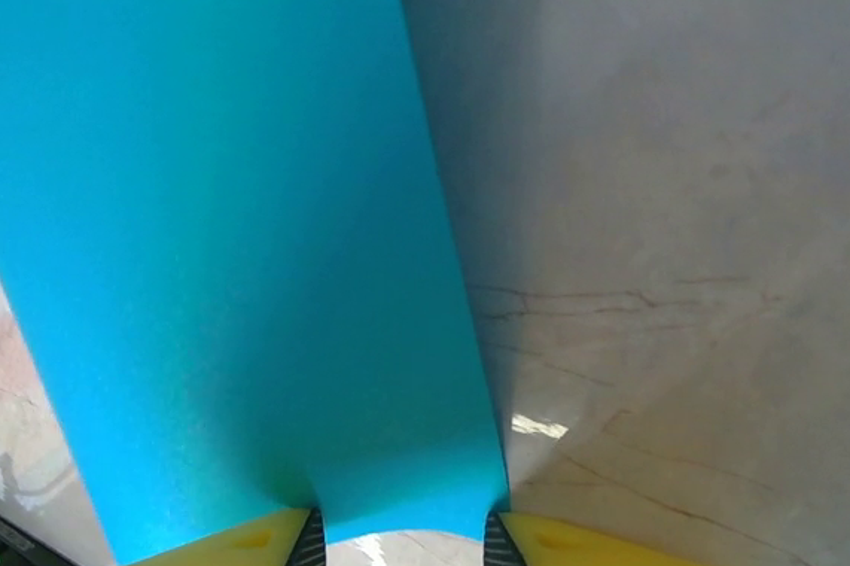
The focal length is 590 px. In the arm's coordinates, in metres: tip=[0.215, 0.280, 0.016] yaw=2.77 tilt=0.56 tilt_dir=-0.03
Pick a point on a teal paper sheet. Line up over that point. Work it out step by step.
Teal paper sheet: at (188, 143)
Where the gripper would land: (416, 518)
Gap right in the picture ≈ -0.032 m
Gap up in the picture ≈ 0.057 m
Picture right, in the arm's axes = (cos(yaw), sin(yaw)) = (cos(2.77), sin(2.77)) = (-0.932, 0.363)
Picture up, in the arm's axes = (-sin(yaw), cos(yaw)) = (-0.363, -0.932)
Move = gap right × picture right + gap up × picture up = -0.032 × (-0.932, 0.363) + 0.057 × (-0.363, -0.932) = (0.009, -0.065) m
Goal = tip + move = (0.215, 0.280) + (0.009, -0.065) = (0.224, 0.215) m
Distance to move = √(0.009² + (-0.065)²) = 0.066 m
Lined up before the move (within 0.02 m)? 0.066 ≥ 0.02, so no
